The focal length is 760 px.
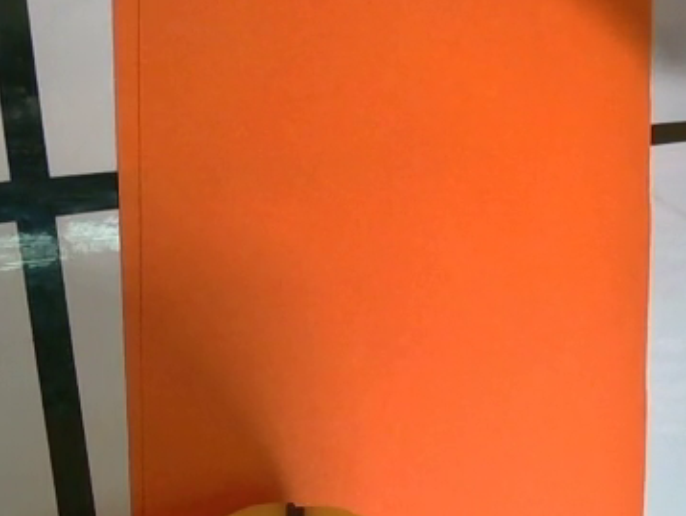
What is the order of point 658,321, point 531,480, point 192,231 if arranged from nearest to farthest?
point 192,231
point 531,480
point 658,321

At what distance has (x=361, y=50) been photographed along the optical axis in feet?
0.327

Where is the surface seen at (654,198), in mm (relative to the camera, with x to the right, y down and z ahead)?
(59, -11, 148)

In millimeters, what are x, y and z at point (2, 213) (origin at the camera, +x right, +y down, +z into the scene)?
(-33, -4, 72)

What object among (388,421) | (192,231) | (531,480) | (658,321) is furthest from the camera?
(658,321)

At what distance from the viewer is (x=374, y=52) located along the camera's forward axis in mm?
101

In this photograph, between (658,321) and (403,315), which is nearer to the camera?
(403,315)

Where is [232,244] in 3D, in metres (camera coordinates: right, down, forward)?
(-0.013, -0.002, 0.088)

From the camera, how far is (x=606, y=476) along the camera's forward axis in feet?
0.466

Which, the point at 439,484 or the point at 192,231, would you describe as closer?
the point at 192,231

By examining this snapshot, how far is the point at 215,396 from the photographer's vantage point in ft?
0.288

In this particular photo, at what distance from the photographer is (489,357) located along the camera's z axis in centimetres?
11.9

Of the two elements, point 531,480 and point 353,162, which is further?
point 531,480

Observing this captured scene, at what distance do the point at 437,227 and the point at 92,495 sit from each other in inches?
2.33

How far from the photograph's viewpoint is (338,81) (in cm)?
9.7

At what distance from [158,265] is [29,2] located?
0.030 metres

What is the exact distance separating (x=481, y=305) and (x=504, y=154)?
0.024m

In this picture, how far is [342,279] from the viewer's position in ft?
0.327

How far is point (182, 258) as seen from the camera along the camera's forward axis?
84 millimetres

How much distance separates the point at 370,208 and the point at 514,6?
0.140 ft

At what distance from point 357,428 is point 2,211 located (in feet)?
0.178

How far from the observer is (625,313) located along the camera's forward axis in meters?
0.144
